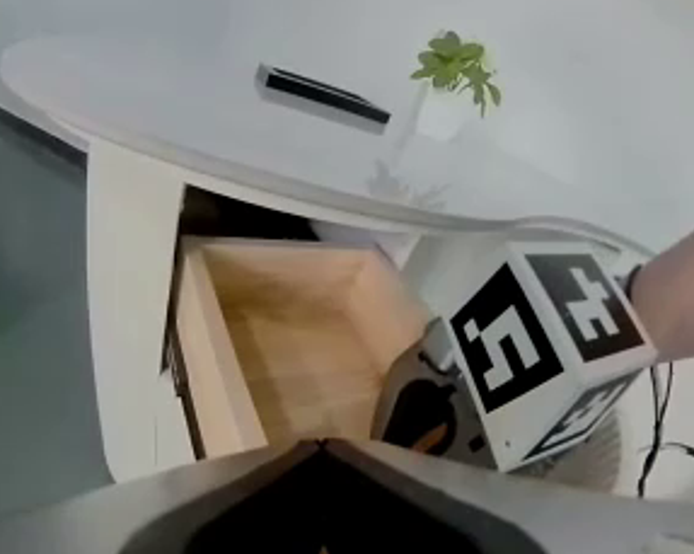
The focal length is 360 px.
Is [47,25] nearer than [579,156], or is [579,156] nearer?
[579,156]

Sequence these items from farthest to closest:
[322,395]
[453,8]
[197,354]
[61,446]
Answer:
[453,8] > [61,446] > [322,395] > [197,354]

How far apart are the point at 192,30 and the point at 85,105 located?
4.324 ft

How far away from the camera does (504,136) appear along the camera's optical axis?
989 mm

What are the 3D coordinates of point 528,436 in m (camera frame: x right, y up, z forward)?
(0.077, -0.068, 0.141)

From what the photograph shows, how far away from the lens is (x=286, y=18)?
99.9 cm

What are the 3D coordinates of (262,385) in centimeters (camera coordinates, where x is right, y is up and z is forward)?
(-8.0, -10.5, 33.5)

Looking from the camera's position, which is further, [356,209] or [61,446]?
[61,446]

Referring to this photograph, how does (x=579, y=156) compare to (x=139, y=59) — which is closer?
(x=139, y=59)

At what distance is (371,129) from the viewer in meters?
0.344

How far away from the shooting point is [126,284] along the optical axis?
1.136 ft

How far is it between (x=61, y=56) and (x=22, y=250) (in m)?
1.209

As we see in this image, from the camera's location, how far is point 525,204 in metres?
0.317

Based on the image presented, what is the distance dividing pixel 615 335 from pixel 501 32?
41.56 inches

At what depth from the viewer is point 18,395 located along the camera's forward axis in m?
0.702

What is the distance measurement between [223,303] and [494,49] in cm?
100.3

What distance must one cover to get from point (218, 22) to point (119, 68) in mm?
1129

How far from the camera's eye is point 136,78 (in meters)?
0.219

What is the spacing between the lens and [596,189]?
0.971 meters

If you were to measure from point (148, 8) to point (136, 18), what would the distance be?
0.240 feet

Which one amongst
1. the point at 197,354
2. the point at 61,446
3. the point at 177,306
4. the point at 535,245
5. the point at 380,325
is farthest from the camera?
the point at 61,446

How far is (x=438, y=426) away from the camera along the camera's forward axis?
0.816 ft

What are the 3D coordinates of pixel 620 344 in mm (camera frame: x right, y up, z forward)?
(118, -30, 138)
